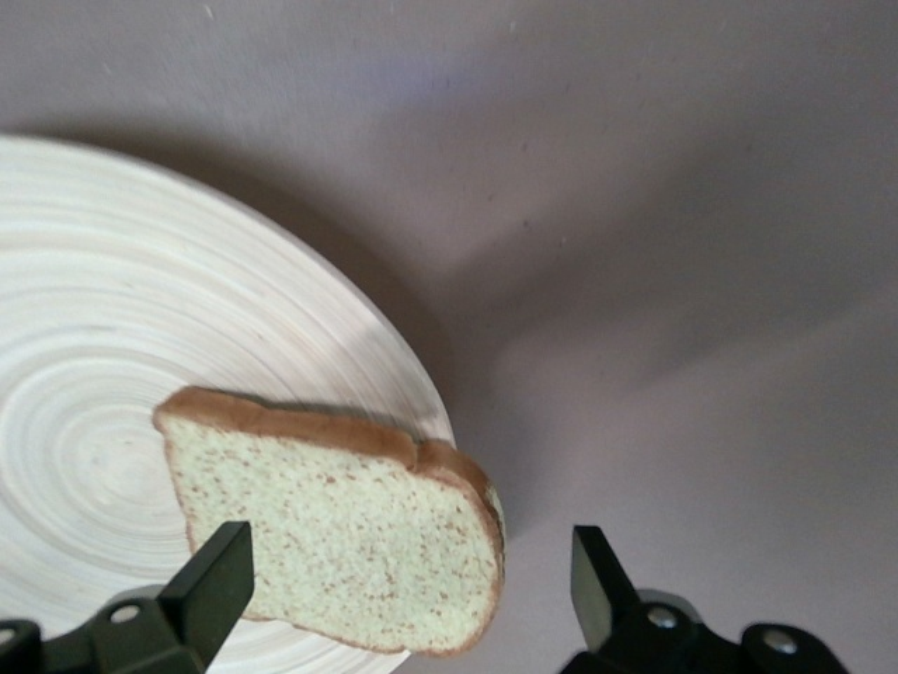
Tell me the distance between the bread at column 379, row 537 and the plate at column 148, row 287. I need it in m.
approximately 0.128 m
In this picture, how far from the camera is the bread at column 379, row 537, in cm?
approximately 21.0 cm
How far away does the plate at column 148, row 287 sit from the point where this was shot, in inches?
approximately 7.8 in
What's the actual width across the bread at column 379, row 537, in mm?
approximately 141 mm
